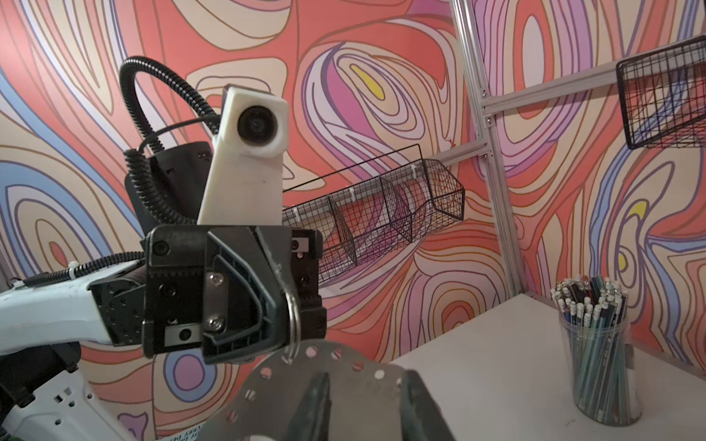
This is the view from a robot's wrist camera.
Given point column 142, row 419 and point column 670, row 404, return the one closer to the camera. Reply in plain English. Pretty sure it's point column 670, row 404.
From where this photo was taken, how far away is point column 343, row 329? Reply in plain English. It's roughly 0.777 meters from the lens.
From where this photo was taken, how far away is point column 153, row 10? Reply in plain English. Around 0.596 meters.
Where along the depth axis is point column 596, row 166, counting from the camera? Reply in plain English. That's 0.573 meters.
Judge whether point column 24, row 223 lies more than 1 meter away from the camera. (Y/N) N
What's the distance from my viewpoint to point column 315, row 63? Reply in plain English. Point column 315, row 63 sits about 0.678 meters away.
